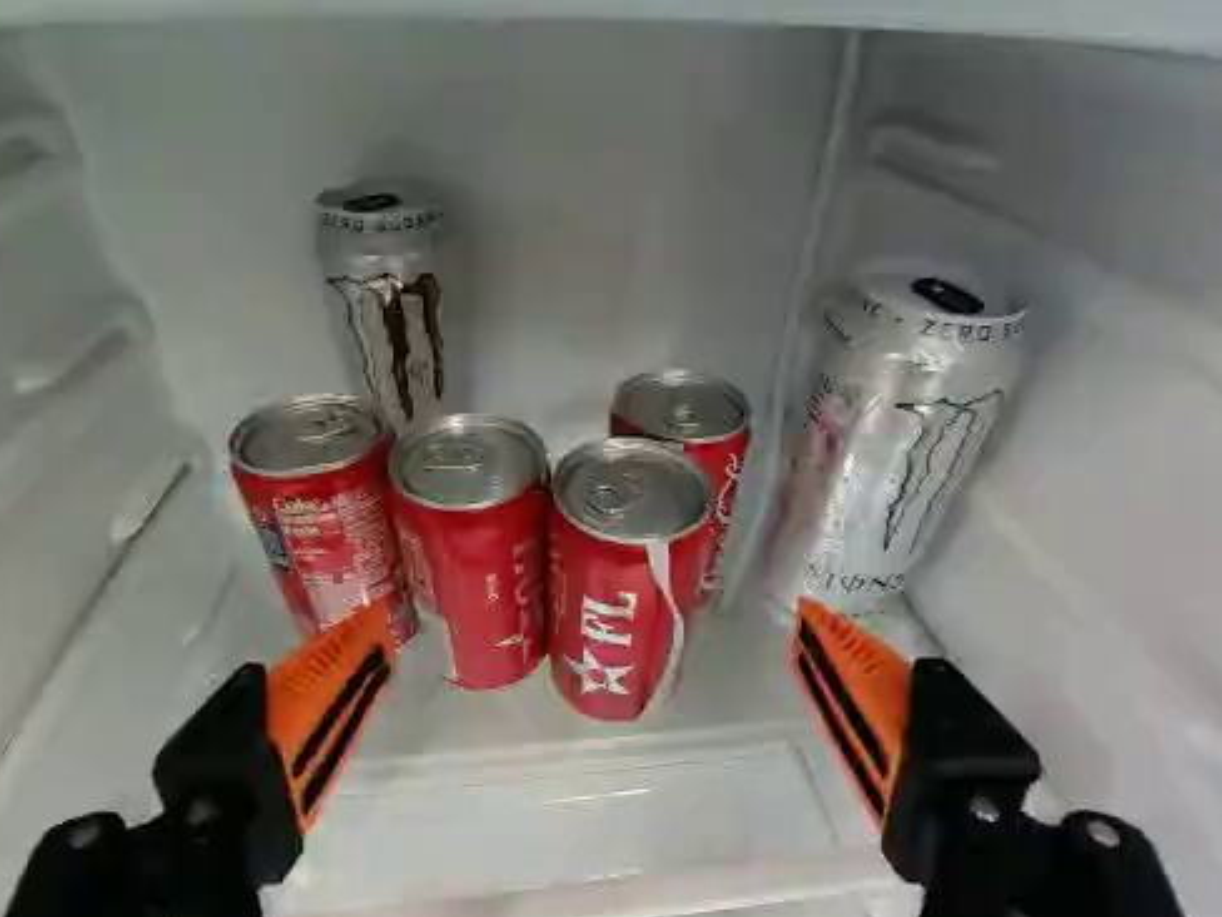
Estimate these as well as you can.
- To line the red can located at <632, 499> up horizontally with the tall silver can located at <922, 336> in the image, which way should it not slide, left or right?
= left
- When the wrist drifts left in the image from above the tall silver can located at <922, 336>, is it going toward or away from the red can located at <632, 499>?
= toward
- A scanner reads this picture one horizontal line at a time, beginning with the top line. Which of the tall silver can located at <922, 336> or the red can located at <632, 499> does it reach first?
= the tall silver can
